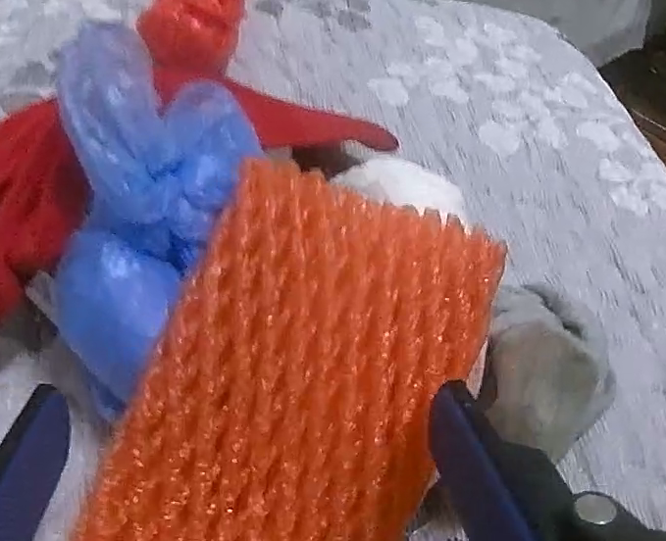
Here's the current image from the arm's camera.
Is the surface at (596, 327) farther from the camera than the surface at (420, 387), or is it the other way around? The surface at (596, 327)
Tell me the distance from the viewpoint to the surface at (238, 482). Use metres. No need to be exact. 0.12 meters
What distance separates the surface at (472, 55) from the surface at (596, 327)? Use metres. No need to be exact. 0.24 meters
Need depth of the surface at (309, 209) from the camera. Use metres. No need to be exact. 0.14 meters
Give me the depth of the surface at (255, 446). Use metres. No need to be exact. 0.12 meters
